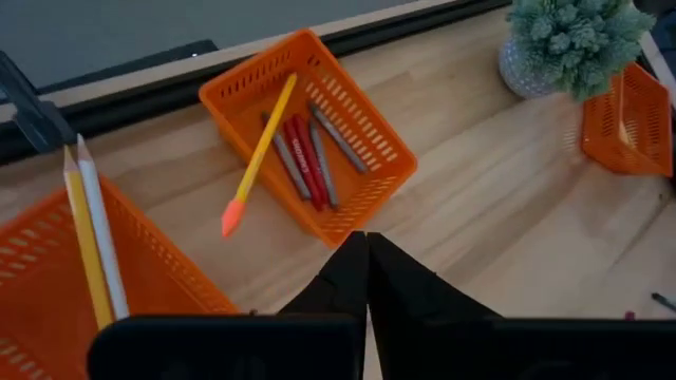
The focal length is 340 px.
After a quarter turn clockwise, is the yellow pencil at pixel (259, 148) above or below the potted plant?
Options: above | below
above
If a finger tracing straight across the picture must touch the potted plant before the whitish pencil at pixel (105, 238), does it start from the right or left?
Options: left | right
right
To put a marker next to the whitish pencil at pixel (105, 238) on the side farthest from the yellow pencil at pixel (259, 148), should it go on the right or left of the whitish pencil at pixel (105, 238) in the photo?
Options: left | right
left
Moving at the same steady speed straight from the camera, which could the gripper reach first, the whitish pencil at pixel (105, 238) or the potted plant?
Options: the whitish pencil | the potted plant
the whitish pencil
